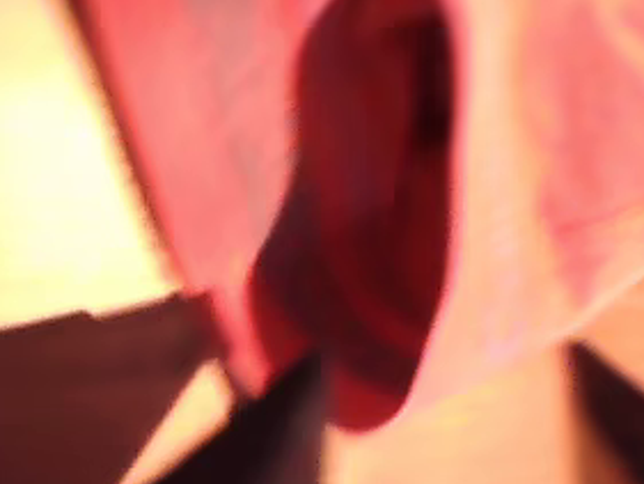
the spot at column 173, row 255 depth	0.178 metres.
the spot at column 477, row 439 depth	0.217 metres.
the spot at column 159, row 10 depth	0.169 metres.
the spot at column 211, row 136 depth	0.178 metres.
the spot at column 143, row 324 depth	0.177 metres.
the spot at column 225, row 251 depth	0.182 metres.
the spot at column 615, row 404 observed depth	0.110 metres.
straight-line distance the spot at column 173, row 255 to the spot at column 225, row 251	0.009 metres.
